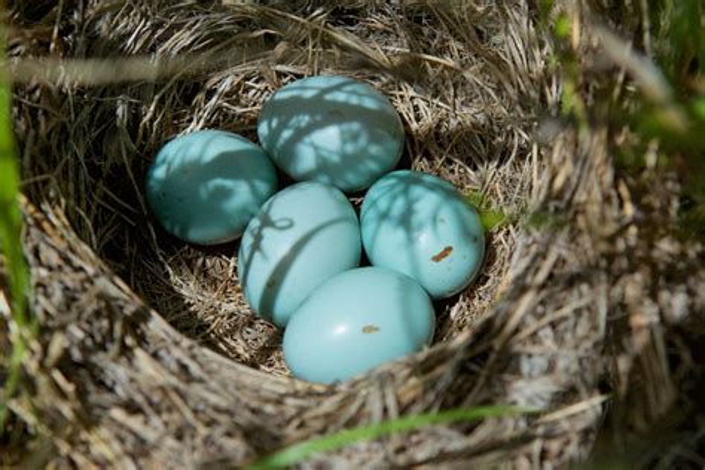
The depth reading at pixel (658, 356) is 6.0 in.
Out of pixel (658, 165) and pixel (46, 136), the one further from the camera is pixel (46, 136).
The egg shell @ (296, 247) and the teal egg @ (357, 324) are 0.6 in apart.
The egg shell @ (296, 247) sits 7.1 in from the camera.
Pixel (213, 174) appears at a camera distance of 7.3 in.
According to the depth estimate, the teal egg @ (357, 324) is 6.7 in from the camera.
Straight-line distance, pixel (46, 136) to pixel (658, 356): 3.2 in.
